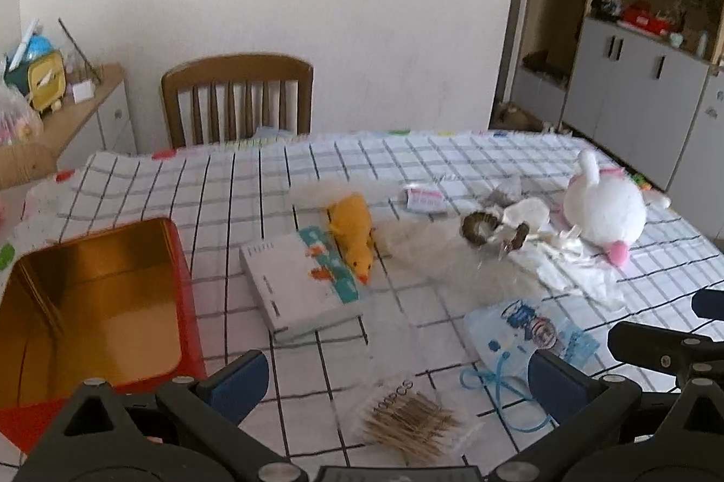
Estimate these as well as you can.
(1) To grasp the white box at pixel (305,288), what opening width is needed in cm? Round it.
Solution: 8 centimetres.
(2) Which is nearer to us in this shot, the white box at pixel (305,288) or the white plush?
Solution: The white box.
